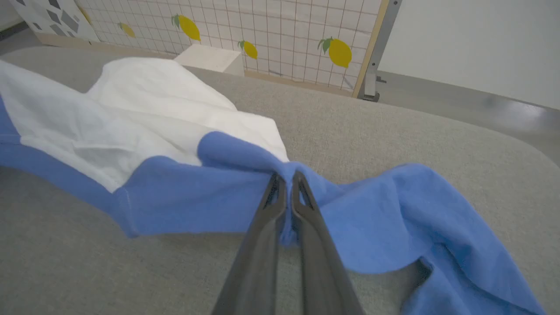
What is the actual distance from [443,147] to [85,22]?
4.951 feet

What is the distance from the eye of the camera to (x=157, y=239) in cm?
18.1

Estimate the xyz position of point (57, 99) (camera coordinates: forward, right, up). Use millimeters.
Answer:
(143, -156, 40)

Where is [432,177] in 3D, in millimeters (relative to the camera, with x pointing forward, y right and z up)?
(182, 130, -18)

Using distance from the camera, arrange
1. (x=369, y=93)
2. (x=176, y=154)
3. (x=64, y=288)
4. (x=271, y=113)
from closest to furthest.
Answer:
1. (x=176, y=154)
2. (x=64, y=288)
3. (x=271, y=113)
4. (x=369, y=93)

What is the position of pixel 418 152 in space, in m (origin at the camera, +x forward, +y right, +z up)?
(0.257, 0.167, 0.006)

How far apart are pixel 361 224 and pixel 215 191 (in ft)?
0.355

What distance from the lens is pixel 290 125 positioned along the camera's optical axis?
27.0 cm

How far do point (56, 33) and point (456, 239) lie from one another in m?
1.831

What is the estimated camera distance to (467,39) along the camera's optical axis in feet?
2.389

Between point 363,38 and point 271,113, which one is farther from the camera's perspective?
point 363,38

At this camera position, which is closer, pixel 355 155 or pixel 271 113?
pixel 355 155

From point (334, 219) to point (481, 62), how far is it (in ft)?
3.340

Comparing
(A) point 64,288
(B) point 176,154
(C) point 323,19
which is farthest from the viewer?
(C) point 323,19

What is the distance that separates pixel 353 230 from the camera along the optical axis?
156 mm

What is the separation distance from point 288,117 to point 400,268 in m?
0.200

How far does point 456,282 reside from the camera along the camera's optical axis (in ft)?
0.549

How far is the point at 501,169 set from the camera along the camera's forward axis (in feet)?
0.824

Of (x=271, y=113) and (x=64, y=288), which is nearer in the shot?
(x=64, y=288)

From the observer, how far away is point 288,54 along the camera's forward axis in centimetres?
79.9

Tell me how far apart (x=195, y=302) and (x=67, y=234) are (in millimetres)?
135

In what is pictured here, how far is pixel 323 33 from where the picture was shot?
2.317 ft

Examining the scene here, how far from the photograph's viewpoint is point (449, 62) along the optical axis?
2.629 feet
